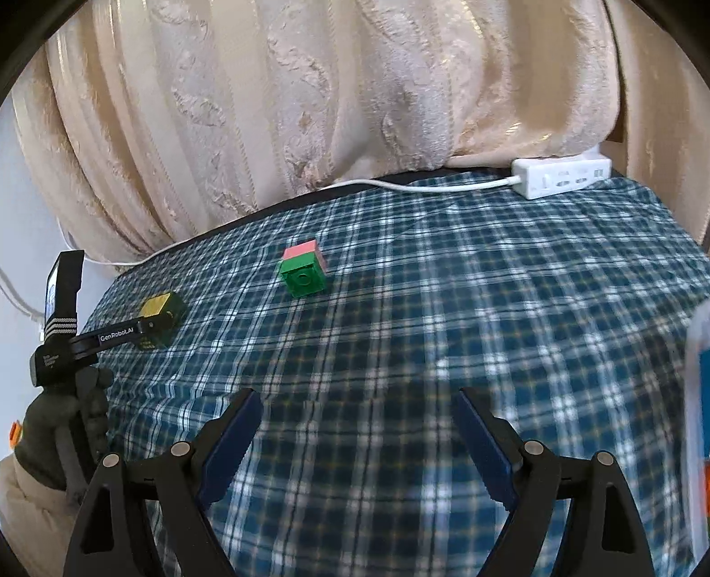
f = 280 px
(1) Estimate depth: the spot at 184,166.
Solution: 38.6 centimetres
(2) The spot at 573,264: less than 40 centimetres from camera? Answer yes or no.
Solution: Yes
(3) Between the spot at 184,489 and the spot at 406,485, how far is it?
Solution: 10.9 centimetres
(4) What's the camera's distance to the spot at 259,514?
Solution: 11.5 centimetres
